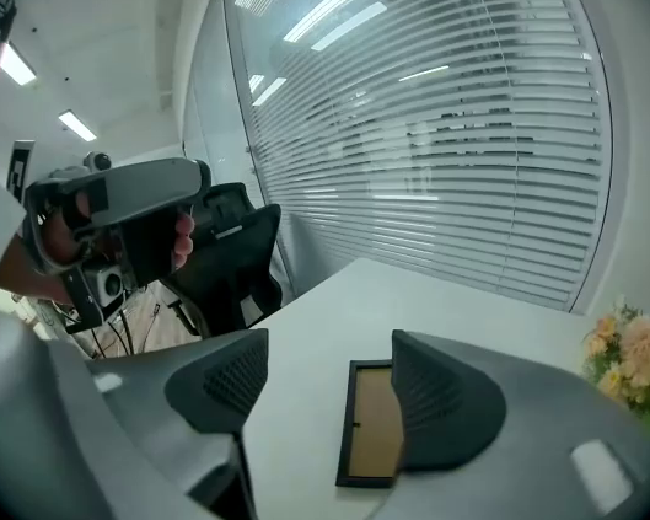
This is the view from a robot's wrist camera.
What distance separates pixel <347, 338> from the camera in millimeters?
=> Approx. 319 millimeters
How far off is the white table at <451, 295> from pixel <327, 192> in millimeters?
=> Approx. 452 millimeters
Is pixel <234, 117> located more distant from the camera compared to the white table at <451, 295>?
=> Yes
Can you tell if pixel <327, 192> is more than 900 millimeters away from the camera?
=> No
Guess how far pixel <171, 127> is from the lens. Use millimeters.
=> Approx. 2937 millimeters
